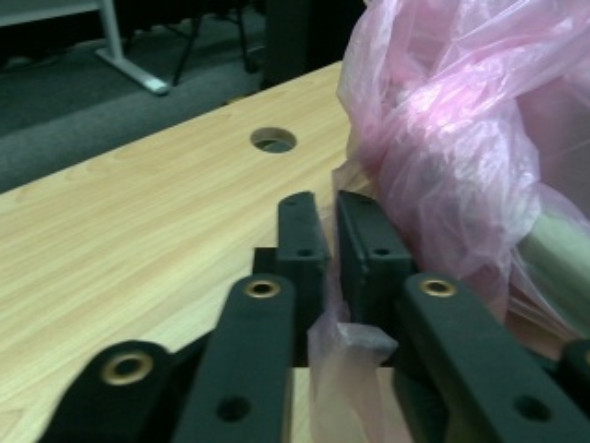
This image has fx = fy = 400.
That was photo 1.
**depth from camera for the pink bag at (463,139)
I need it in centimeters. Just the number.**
10.0

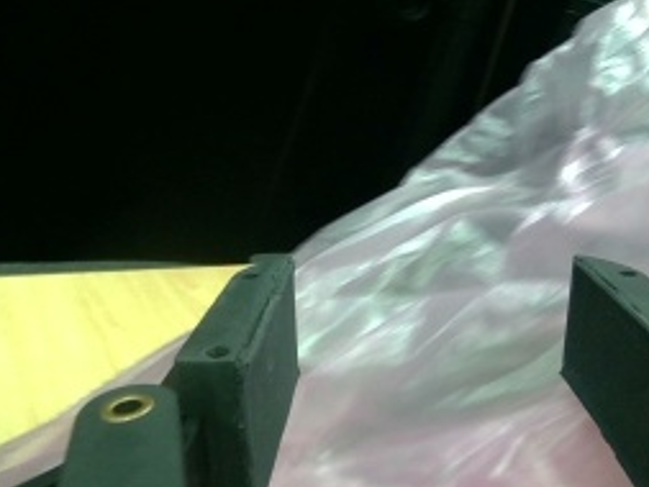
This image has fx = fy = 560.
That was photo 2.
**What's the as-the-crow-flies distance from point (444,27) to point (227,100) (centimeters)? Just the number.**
54.3

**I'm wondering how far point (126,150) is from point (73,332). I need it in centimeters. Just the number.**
75.8

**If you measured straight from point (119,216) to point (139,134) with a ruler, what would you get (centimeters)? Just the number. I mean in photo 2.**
18.6

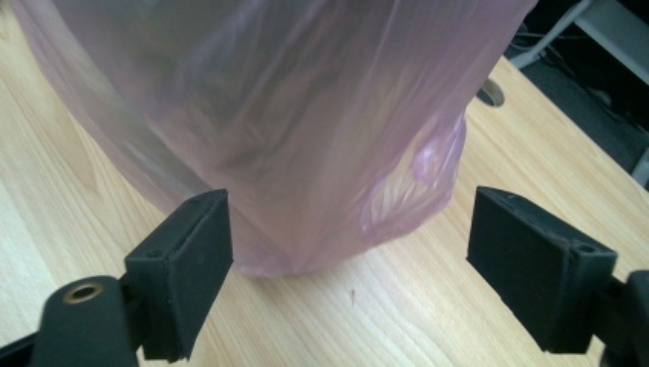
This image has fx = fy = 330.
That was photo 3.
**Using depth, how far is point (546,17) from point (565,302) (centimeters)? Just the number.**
214.9

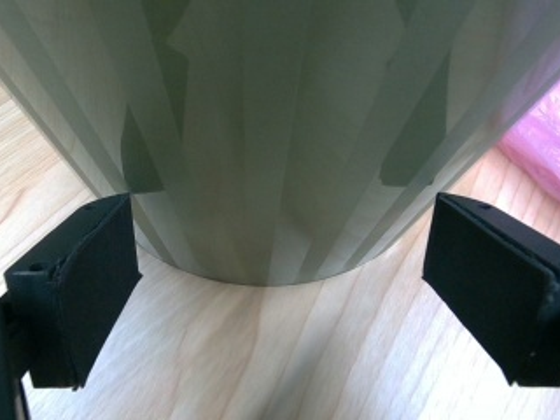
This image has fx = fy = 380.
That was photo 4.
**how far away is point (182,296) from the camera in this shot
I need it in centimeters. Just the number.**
13.9

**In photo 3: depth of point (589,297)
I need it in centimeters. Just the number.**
6.4

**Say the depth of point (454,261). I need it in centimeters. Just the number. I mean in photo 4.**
9.3

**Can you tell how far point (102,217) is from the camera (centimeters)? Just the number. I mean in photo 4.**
7.8

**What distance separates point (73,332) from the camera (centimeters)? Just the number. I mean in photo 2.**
49.7

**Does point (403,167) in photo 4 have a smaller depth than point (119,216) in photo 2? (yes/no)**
Yes.

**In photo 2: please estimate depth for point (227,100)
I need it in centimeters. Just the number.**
121.6

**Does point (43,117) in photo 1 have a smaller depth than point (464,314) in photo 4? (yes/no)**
No.

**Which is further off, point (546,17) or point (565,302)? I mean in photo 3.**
point (546,17)

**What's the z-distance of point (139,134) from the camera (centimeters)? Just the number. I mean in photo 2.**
117.9

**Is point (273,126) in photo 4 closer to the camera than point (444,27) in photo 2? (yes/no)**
Yes.

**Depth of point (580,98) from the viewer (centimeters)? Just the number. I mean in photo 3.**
170.6

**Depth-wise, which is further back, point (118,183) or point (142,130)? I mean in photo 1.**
point (142,130)

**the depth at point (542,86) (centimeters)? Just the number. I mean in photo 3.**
166.0

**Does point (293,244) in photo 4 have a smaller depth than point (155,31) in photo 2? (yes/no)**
Yes.

